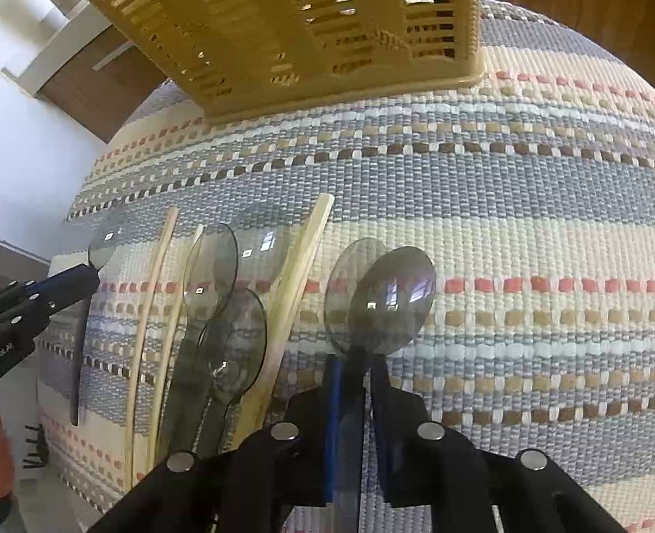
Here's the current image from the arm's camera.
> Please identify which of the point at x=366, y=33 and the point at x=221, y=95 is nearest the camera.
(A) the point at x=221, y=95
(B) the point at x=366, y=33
(B)
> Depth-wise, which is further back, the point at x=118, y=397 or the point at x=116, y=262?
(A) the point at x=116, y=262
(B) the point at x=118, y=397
(A)
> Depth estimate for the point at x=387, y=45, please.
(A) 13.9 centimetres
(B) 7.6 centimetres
(A)
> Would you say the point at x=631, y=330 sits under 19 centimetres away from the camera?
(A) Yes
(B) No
(A)
